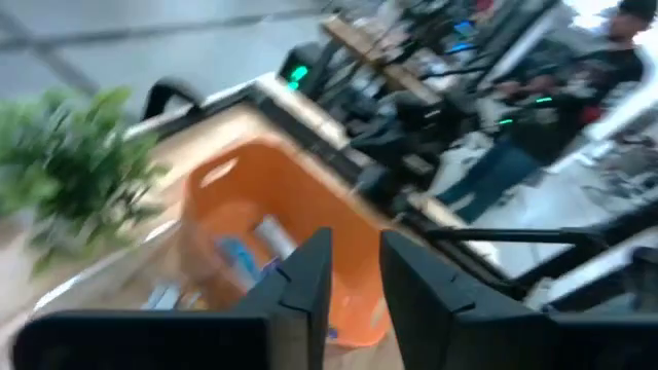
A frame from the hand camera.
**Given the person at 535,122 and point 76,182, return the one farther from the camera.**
person at 535,122

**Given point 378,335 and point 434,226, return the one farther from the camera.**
point 434,226

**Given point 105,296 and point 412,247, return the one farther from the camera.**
point 105,296

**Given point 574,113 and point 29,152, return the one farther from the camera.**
point 574,113

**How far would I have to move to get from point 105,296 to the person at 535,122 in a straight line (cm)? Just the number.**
247

